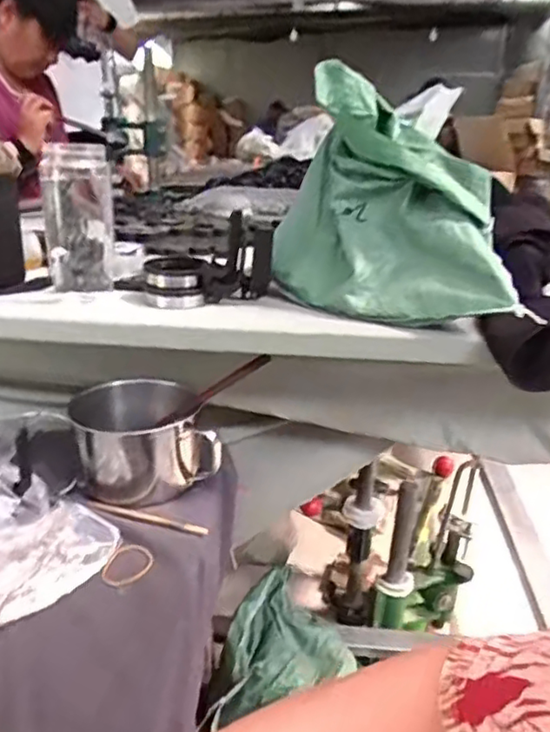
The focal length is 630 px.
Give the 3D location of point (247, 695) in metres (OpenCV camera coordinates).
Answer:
(-0.036, 0.432, 0.819)

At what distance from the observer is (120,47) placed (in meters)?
2.09

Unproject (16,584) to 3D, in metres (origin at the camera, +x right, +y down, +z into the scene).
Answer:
(-0.214, 0.181, 0.518)

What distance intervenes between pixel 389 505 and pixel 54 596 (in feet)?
3.24

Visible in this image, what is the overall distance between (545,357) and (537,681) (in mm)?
340

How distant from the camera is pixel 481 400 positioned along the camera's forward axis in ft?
2.30

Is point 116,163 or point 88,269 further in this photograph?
point 116,163

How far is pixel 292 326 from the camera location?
621mm

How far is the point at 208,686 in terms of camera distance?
845 millimetres

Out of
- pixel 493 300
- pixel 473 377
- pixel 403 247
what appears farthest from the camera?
pixel 473 377

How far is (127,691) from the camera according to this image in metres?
0.45

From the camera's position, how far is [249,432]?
831 millimetres

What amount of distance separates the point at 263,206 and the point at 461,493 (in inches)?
31.49

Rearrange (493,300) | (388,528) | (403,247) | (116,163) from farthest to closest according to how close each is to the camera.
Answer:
(116,163)
(388,528)
(403,247)
(493,300)

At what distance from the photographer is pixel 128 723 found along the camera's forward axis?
428 millimetres

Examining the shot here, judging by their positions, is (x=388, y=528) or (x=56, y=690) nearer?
(x=56, y=690)

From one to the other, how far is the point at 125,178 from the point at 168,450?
3.661 ft

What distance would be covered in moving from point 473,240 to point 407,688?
0.39 metres

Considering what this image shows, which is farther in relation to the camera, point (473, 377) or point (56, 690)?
point (473, 377)

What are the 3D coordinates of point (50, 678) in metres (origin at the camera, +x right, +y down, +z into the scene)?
(-0.158, 0.220, 0.440)

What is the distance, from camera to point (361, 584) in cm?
121.0

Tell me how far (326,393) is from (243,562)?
0.69 meters

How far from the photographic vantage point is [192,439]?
63.8cm
